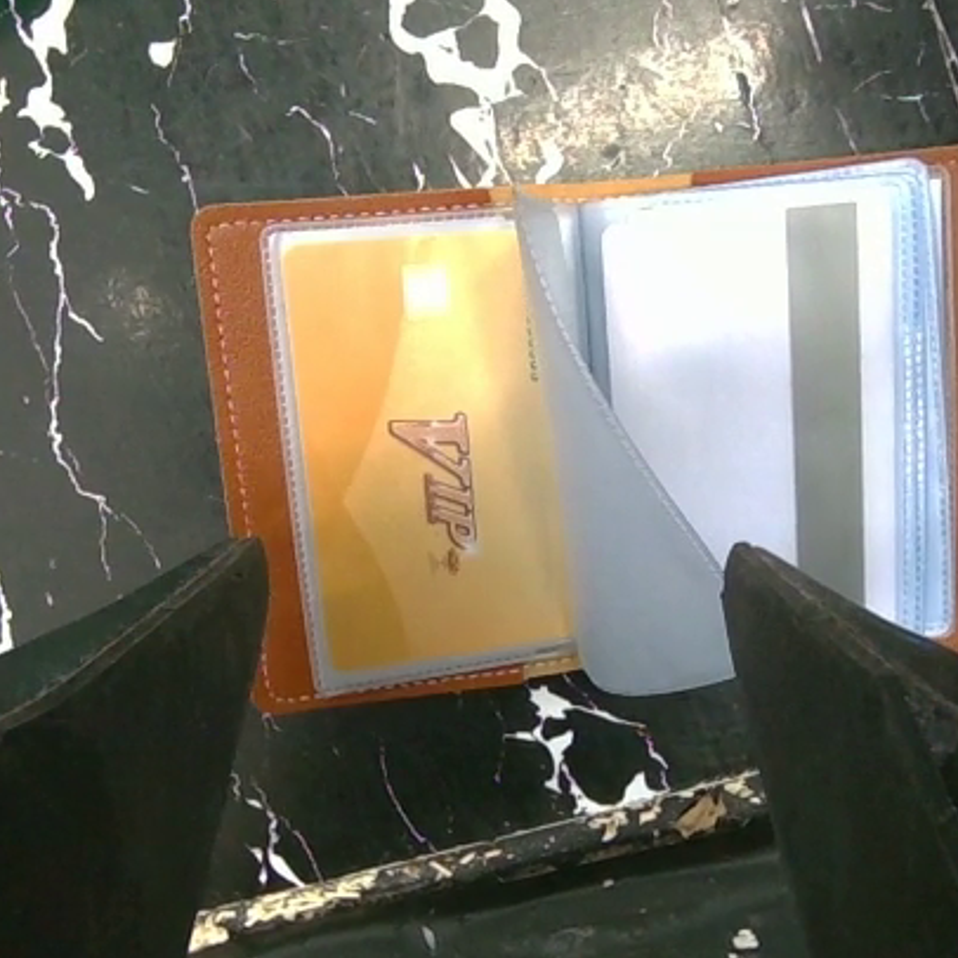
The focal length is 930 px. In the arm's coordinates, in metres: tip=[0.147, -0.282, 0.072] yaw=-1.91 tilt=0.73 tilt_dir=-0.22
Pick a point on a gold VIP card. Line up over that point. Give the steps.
Gold VIP card: at (414, 411)
Where the gripper would land: (511, 525)
Offset right in the picture ≈ -0.018 m
Offset up in the picture ≈ 0.022 m
Picture right, in the arm's axes = (cos(yaw), sin(yaw)) = (cos(-1.91), sin(-1.91)) = (-0.333, -0.943)
Picture up, in the arm's axes = (-sin(yaw), cos(yaw)) = (0.943, -0.333)
Move = offset right × picture right + offset up × picture up = -0.018 × (-0.333, -0.943) + 0.022 × (0.943, -0.333) = (0.027, 0.010) m
New position = tip + move = (0.147, -0.282) + (0.027, 0.010) = (0.174, -0.272) m
Length of the move = √(0.027² + 0.010²) = 0.029 m
Lined up before the move (within 0.02 m)? 0.029 ≥ 0.02, so no
